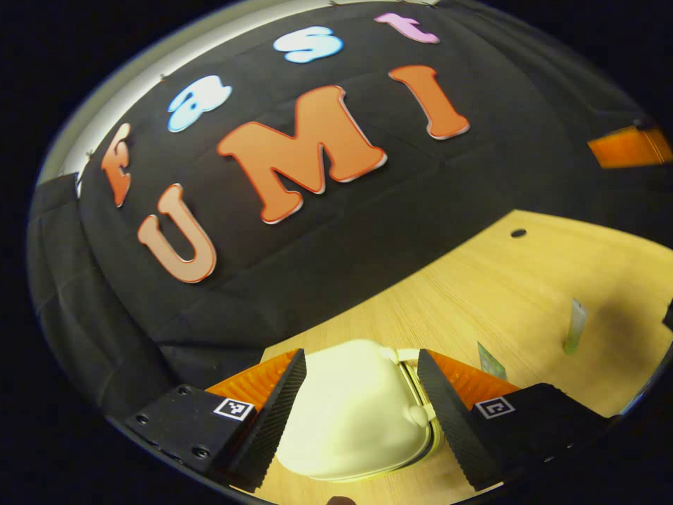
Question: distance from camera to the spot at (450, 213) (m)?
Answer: about 0.614 m

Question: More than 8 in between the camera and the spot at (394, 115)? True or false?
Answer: true

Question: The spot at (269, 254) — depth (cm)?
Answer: about 64.3 cm

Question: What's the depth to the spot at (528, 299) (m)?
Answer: about 0.325 m

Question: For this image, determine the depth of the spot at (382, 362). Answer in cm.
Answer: about 29.9 cm

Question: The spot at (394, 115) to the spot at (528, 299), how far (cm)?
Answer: about 60.8 cm

